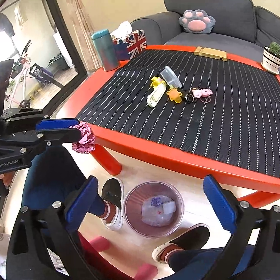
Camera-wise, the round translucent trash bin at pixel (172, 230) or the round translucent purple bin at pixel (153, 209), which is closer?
The round translucent trash bin.
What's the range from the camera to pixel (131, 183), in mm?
692 millimetres.
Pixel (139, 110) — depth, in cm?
28.4 centimetres.
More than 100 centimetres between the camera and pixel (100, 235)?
Nope.
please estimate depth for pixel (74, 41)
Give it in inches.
43.5 inches.
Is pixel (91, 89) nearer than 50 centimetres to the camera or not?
Yep.
